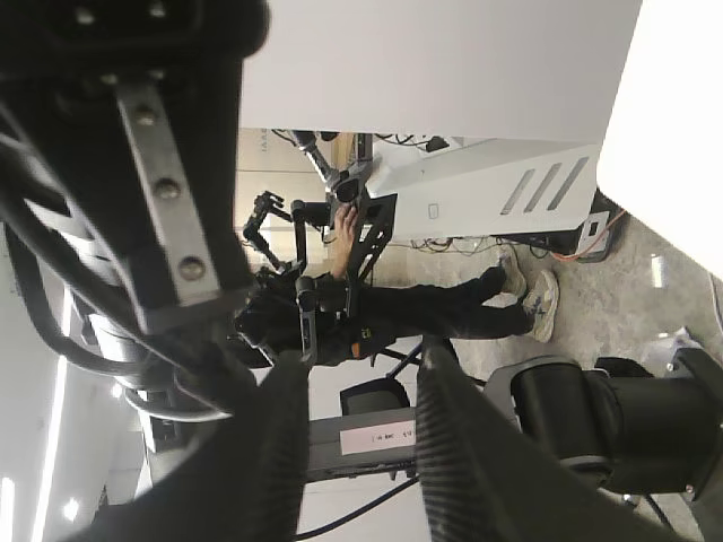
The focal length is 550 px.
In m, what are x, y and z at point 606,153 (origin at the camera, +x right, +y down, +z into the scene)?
(0.293, -0.117, 0.676)

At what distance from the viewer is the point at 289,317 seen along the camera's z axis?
1.695 meters

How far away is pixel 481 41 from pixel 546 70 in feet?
0.447

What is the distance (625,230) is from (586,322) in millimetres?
385

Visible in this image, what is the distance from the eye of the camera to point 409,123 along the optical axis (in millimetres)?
1052

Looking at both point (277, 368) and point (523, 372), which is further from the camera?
point (523, 372)

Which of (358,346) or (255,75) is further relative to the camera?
(358,346)

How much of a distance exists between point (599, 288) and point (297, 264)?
3.659 feet

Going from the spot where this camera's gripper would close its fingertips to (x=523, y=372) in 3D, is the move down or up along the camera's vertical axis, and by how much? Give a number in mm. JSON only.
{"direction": "down", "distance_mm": 77}

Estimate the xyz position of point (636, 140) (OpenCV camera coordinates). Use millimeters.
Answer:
(302, -121, 620)

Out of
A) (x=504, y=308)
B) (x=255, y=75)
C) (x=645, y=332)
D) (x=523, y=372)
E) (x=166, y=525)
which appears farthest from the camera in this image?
(x=504, y=308)

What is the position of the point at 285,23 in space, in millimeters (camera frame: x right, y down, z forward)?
(-128, -369, 907)

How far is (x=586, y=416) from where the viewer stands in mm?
435

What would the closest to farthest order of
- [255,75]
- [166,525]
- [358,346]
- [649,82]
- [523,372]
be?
[166,525] < [523,372] < [649,82] < [255,75] < [358,346]

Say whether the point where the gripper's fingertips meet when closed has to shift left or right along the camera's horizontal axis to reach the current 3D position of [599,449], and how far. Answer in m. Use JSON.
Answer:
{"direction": "right", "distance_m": 0.178}

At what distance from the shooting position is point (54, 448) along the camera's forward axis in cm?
462.3

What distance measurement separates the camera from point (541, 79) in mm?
1004

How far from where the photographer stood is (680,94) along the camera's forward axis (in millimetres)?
557

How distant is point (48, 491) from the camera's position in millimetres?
4568

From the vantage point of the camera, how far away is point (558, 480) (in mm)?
71

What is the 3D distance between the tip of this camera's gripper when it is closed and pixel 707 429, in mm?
436

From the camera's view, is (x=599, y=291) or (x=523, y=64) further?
(x=599, y=291)

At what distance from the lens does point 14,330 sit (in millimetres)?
3998

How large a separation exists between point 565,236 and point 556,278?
1.165 ft

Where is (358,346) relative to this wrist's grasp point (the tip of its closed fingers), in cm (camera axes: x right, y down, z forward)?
(-1.7, 30.4, 177.1)

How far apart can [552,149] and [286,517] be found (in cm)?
169.3

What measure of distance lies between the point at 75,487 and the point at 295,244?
4.097 metres
